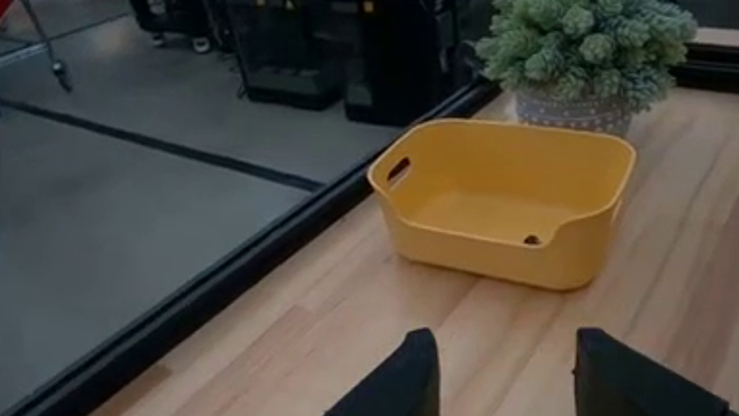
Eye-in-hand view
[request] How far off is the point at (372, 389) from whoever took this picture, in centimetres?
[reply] Estimated at 8.1 cm.
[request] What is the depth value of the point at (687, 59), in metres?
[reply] Approximately 0.592 m.
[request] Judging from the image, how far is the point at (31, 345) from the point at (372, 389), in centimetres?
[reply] That's roughly 197.3 cm.
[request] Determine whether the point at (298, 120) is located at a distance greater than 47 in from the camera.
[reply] Yes
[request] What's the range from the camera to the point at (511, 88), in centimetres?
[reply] The depth is 44.8 cm.
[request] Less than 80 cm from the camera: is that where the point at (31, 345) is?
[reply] No
